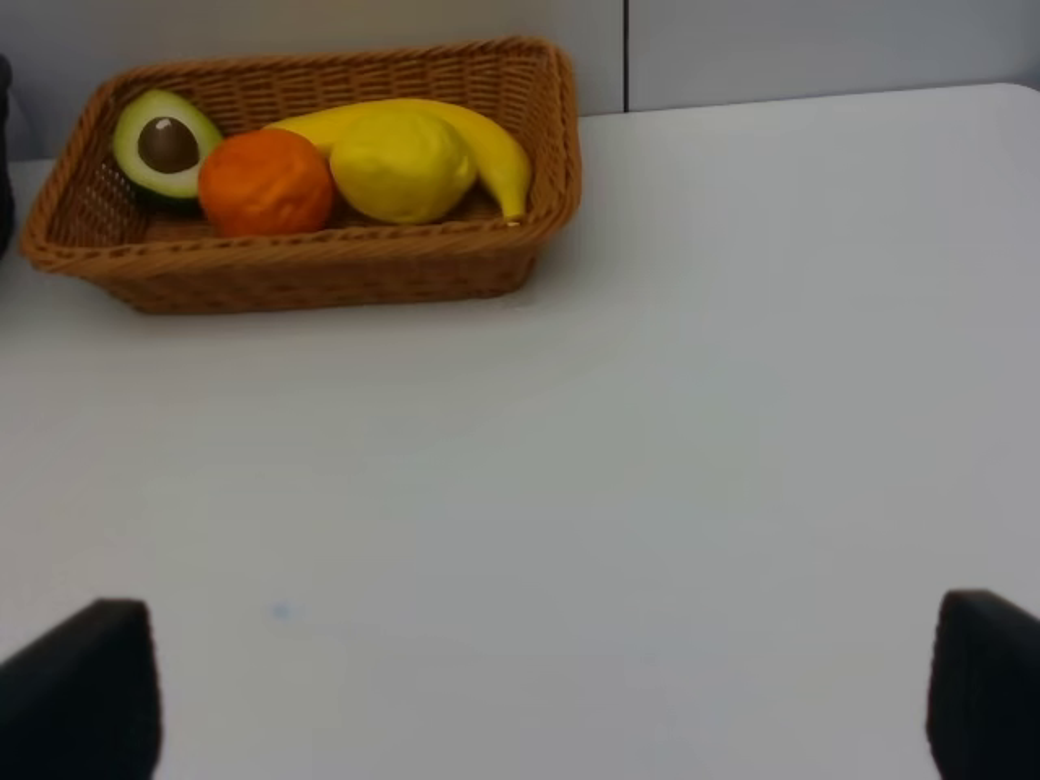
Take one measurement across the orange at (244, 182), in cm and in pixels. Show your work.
Real size: about 7.3 cm
Edges: (198, 184), (331, 179)
Size in the image = sqrt((331 - 198)^2 + (184 - 179)^2) = 133 px
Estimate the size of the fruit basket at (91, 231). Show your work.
Real size: about 29.5 cm
Edges: (38, 201), (579, 161)
Size in the image = sqrt((579 - 38)^2 + (201 - 161)^2) = 542 px
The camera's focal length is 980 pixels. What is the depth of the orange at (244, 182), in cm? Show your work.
Distance = focal length * real size / size in the image = 980 * 7.3 / 133 = 53.8 cm
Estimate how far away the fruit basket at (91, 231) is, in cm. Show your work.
Distance = focal length * real size / size in the image = 980 * 29.5 / 542 = 53.3 cm
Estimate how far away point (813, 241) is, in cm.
56.6
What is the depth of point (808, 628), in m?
0.403
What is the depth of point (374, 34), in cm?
62.7
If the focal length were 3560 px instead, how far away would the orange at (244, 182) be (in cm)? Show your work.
Distance = focal length * real size / size in the image = 3560 * 7.3 / 133 = 195.4 cm
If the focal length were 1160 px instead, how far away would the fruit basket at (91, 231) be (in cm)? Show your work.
Distance = focal length * real size / size in the image = 1160 * 29.5 / 542 = 63.1 cm
